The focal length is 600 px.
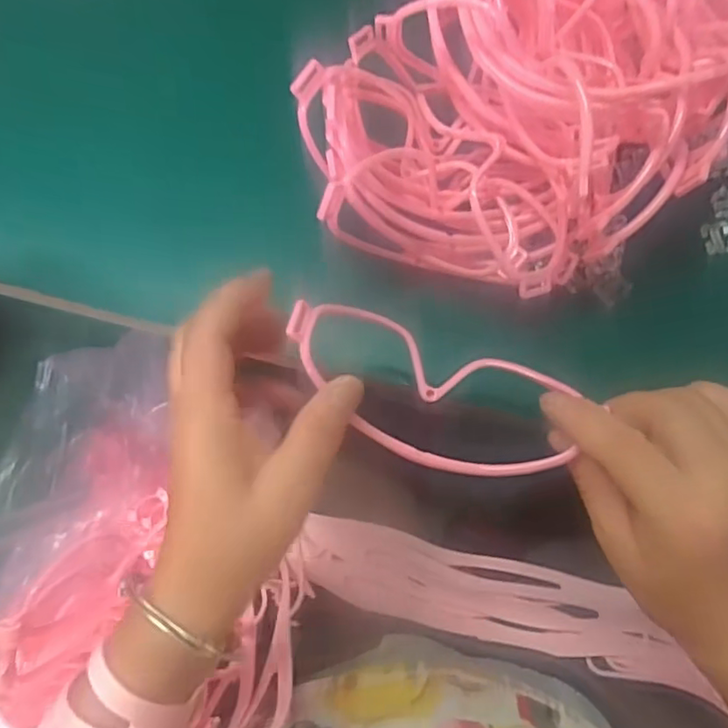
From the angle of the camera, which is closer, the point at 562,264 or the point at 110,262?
the point at 562,264

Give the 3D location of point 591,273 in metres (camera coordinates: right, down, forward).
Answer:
(0.132, -0.053, 0.348)

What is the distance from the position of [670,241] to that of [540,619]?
281mm

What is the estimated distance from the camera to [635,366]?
35.1 cm

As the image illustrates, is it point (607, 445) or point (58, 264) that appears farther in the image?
point (58, 264)

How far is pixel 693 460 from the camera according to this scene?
0.235 m

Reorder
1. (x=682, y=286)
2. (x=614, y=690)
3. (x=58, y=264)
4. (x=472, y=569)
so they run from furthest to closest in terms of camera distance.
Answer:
(x=58, y=264), (x=472, y=569), (x=614, y=690), (x=682, y=286)

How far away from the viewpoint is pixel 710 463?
0.235m

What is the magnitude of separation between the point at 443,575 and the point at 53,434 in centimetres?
53.5

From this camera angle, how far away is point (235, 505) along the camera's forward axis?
232 mm

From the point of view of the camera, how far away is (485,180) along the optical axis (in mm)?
324

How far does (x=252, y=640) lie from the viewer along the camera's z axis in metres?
0.358

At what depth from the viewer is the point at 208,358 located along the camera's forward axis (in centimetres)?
23.5

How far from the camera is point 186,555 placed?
237 mm

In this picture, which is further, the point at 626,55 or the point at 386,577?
the point at 386,577

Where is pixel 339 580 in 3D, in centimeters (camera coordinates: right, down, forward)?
(-1.7, 15.4, 42.6)

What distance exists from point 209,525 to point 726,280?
31.9cm

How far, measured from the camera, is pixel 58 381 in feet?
2.407

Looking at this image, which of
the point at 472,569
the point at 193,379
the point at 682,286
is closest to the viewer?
the point at 193,379

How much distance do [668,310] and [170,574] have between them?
298 millimetres

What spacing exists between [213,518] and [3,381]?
972mm

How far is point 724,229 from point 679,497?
0.207m

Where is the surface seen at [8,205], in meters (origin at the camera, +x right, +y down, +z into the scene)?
(-0.403, -0.180, 0.676)
